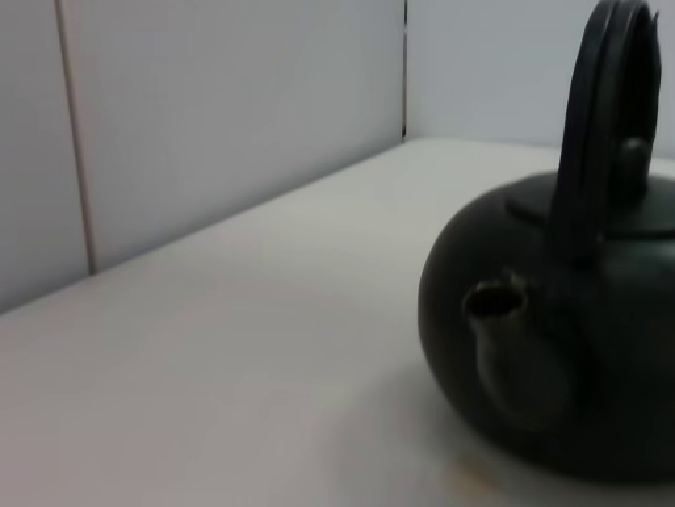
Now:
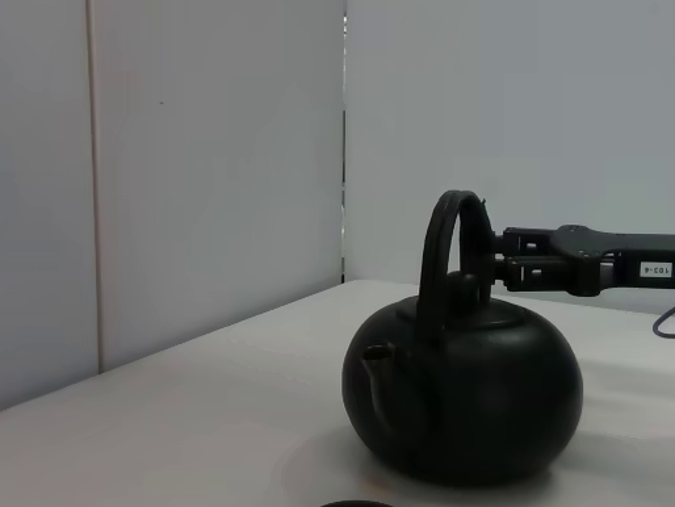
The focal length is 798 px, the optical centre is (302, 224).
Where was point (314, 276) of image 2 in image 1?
[367, 138]
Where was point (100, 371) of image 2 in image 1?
[91, 271]
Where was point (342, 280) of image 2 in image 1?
[402, 138]
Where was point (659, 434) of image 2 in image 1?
out of view
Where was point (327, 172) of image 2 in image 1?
[382, 3]
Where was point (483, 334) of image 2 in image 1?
[666, 246]
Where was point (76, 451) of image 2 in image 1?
[32, 406]
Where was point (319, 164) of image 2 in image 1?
out of view
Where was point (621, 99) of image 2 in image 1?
out of view
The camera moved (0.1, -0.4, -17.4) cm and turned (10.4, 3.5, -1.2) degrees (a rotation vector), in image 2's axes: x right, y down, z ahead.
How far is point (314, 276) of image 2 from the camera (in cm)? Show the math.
In image 1: (367, 138)
Lens distortion: small
With the camera's turn undone = (367, 138) rotated by (-10.4, -3.5, 1.2) degrees = (318, 284)
Disparity in y = 284 − 276 = 8 px, too small to triangulate
Depth ≈ 90.9 cm
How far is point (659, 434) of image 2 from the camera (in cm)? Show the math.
In image 1: out of view, so can't triangulate
Depth ≈ 50.4 cm
